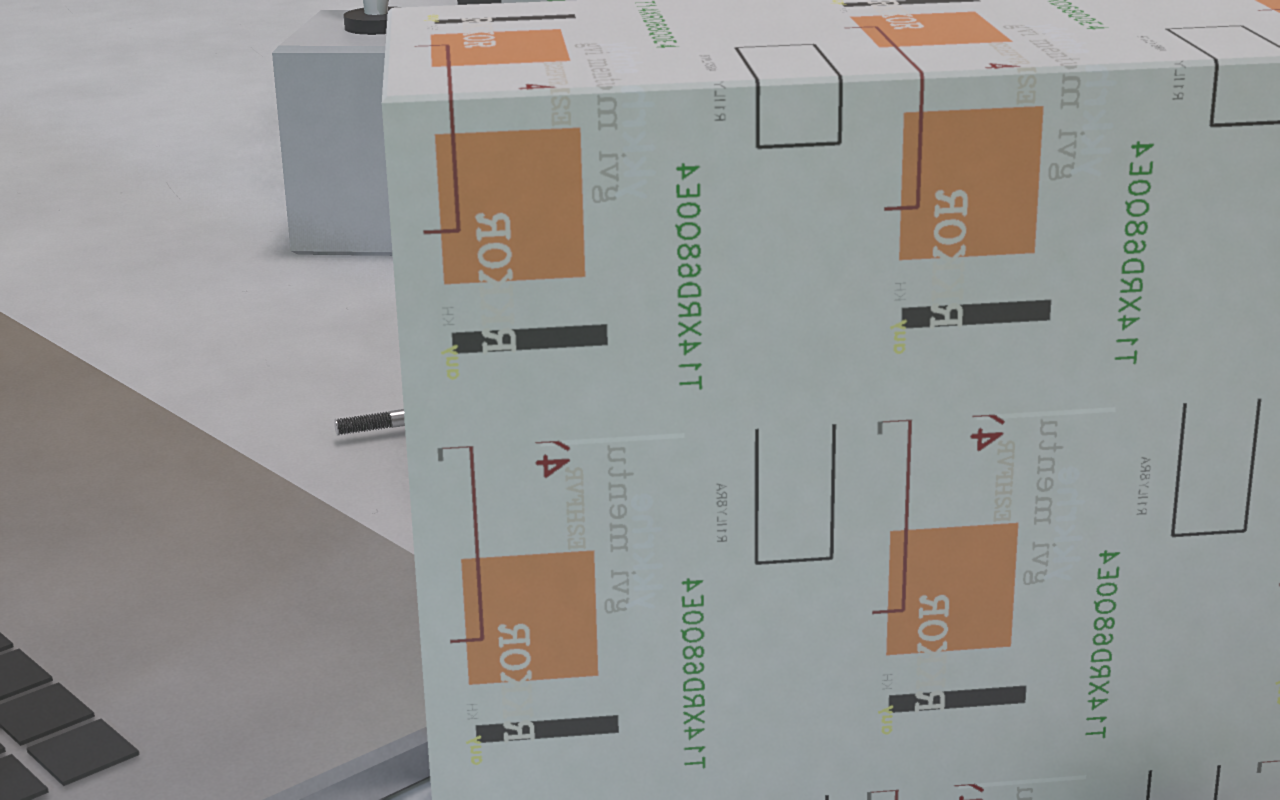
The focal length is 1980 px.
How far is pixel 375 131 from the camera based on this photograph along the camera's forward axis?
2.245ft

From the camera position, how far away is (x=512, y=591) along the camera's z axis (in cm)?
31.2

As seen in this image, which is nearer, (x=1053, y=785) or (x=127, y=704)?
(x=1053, y=785)

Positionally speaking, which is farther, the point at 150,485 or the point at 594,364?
the point at 150,485

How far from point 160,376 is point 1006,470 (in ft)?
1.16

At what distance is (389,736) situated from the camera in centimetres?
39.2

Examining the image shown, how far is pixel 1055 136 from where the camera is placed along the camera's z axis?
292 mm

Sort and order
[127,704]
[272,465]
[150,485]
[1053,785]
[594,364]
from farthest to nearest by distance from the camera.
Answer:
1. [272,465]
2. [150,485]
3. [127,704]
4. [1053,785]
5. [594,364]

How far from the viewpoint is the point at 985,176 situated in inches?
11.55

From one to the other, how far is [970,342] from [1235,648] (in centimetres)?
7.5

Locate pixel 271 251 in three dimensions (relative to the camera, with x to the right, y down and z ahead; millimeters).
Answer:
(-132, -53, 711)

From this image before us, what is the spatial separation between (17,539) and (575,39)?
0.765ft

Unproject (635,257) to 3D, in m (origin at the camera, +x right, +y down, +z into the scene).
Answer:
(-0.001, -0.021, 0.293)

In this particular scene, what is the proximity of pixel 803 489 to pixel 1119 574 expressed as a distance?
56mm

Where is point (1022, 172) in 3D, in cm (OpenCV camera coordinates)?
(5.7, -3.4, 29.4)

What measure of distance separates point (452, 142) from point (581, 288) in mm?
29

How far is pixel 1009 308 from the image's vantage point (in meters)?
0.30

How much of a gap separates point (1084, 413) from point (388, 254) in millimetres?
427

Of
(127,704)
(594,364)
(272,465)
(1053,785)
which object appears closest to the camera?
(594,364)

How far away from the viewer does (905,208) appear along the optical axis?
0.29 metres

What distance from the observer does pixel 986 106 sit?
0.29m

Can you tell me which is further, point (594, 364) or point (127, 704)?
point (127, 704)

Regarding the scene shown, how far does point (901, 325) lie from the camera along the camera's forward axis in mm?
301
